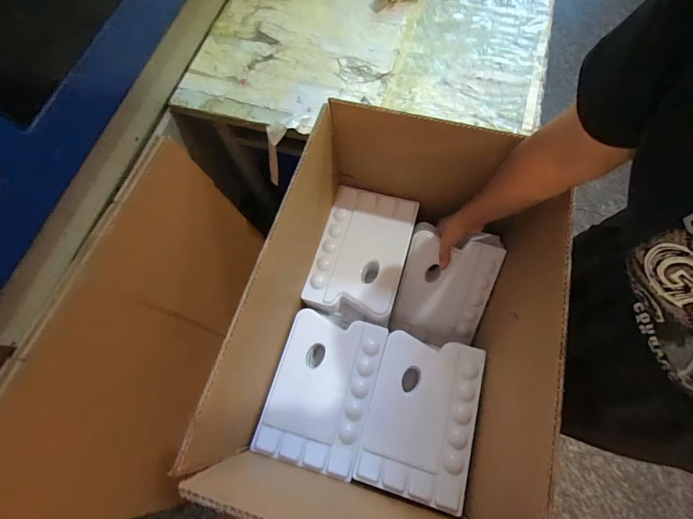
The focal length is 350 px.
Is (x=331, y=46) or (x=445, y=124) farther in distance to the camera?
(x=331, y=46)

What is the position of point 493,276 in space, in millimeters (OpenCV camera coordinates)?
(264, 30, 634)

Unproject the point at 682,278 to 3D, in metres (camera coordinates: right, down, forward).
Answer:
(0.212, 0.012, 0.223)

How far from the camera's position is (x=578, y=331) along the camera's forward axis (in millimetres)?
476

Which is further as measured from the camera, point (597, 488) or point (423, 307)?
point (597, 488)

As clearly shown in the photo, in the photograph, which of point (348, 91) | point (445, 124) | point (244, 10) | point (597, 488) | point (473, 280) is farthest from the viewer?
point (597, 488)

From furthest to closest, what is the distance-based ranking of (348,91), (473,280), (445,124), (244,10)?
(244,10) > (348,91) > (473,280) > (445,124)

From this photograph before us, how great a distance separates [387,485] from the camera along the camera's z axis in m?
0.514

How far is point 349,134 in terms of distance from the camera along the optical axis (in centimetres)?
56.8

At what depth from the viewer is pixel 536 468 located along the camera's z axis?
0.530 m

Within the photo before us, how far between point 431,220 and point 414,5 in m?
0.573

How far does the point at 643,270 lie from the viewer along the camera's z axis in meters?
0.245

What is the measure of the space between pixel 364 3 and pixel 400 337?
817 mm

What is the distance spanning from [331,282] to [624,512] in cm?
114.9

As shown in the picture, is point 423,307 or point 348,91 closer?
point 423,307

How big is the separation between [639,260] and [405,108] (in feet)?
1.983

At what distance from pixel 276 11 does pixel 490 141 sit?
28.23 inches

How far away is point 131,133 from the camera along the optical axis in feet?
2.375

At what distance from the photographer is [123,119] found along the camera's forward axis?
2.327 ft

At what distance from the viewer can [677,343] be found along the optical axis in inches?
10.34

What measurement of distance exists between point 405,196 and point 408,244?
9.4 centimetres

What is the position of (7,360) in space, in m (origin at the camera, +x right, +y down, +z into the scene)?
(-0.561, 0.167, 0.585)

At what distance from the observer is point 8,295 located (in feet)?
1.902
